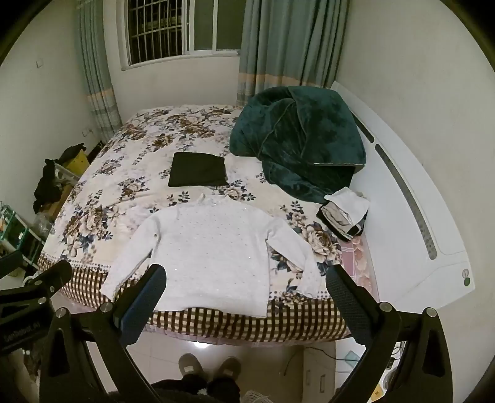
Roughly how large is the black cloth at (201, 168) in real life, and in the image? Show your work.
Actual size ≈ 31.3 cm
Edges: (170, 169), (225, 168)
Apparent size = sqrt((225 - 170)^2 + (169 - 168)^2) = 55 px
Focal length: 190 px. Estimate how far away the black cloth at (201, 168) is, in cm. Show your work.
Distance from the camera = focal length * actual size / apparent size = 190 * 31.3 / 55 = 108.1 cm
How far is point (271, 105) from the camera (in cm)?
112.5
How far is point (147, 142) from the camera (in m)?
1.202
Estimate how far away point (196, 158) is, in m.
1.078
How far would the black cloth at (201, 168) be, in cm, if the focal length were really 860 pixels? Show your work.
Distance from the camera = focal length * actual size / apparent size = 860 * 31.3 / 55 = 489.4 cm
